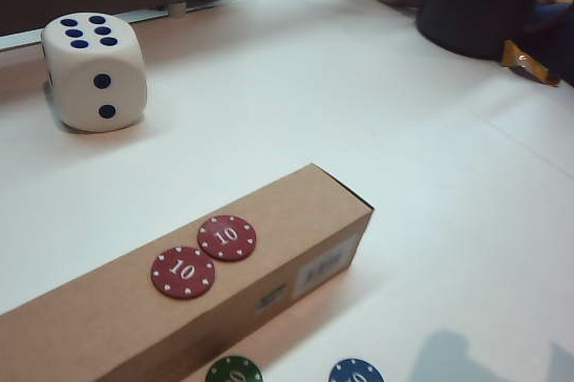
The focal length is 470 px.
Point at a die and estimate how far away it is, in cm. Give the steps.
Position in the image: (93, 70)
Opposite edges: (89, 12), (99, 133)
Apparent size = sqrt((99 - 89)**2 + (133 - 12)**2) = 121 px
True size ~ 11.1 cm
Distance from the camera = focal length * true size / apparent size = 470 * 11.1 / 121 = 43.1 cm
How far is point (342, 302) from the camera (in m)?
0.371
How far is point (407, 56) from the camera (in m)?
0.647
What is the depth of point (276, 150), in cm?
48.3
